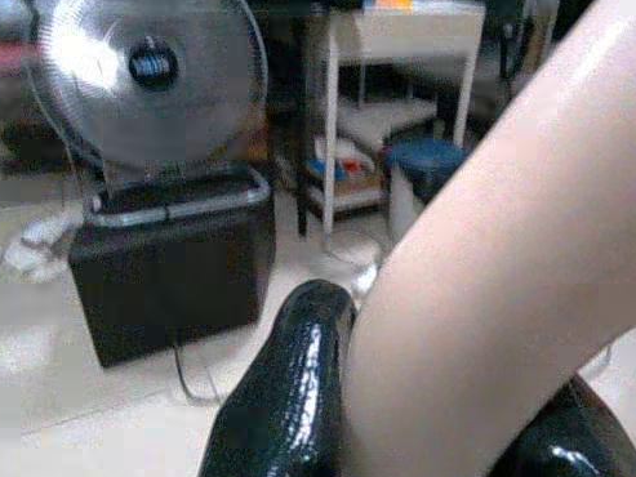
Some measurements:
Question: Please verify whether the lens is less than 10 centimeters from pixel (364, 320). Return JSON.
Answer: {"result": true}

